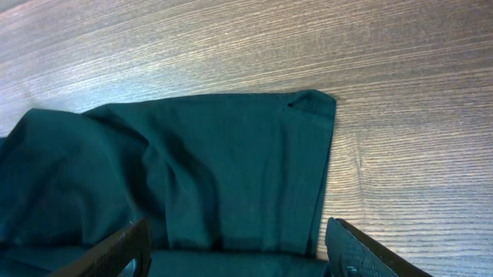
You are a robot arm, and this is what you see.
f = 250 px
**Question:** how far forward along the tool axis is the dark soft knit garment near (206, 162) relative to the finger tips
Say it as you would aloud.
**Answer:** Six inches.

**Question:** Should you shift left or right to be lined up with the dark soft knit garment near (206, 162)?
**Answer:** Left.

